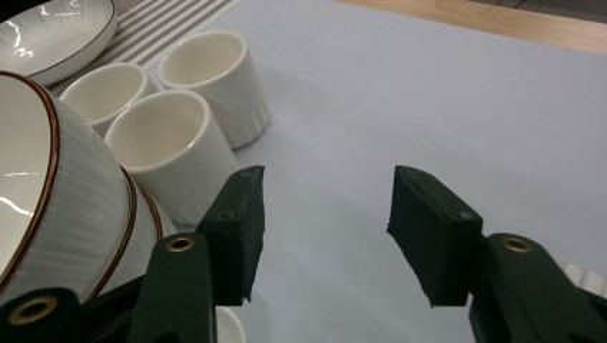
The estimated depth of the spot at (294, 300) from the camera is 18 centimetres.
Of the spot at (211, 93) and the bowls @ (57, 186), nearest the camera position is the bowls @ (57, 186).
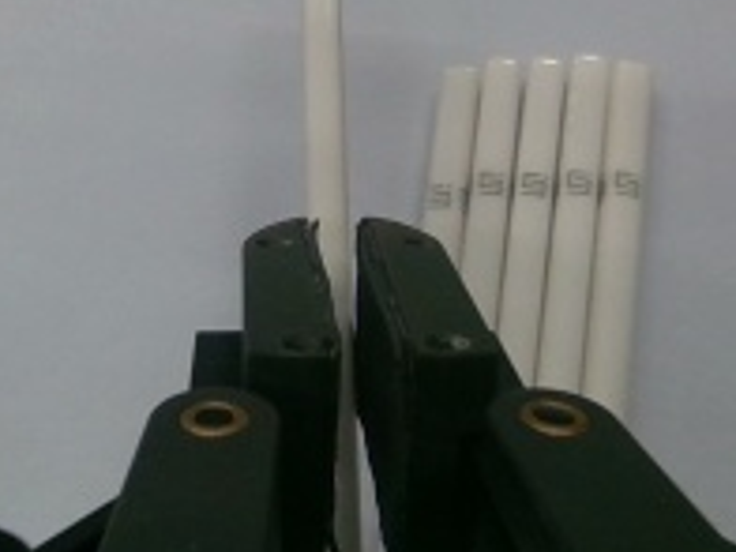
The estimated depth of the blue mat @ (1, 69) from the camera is 19 centimetres.
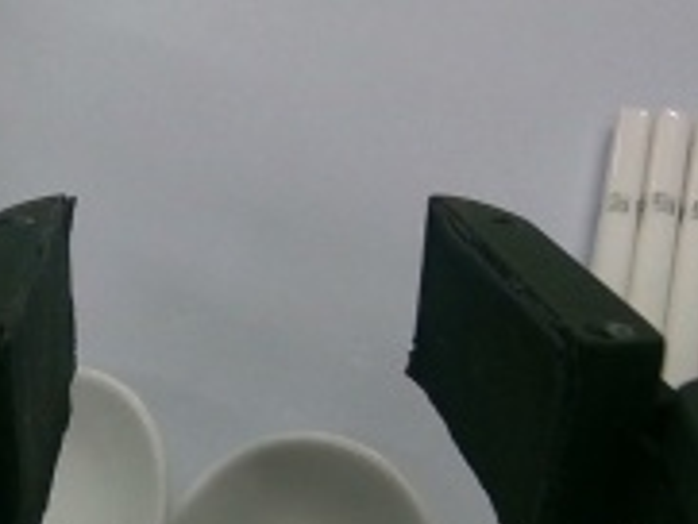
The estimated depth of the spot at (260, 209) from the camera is 19 centimetres.
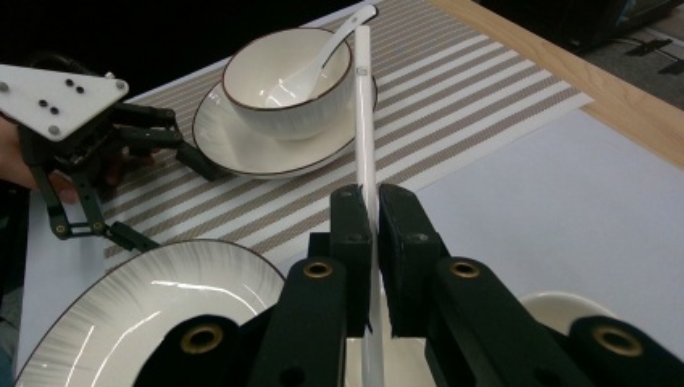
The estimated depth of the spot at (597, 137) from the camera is 29 centimetres.
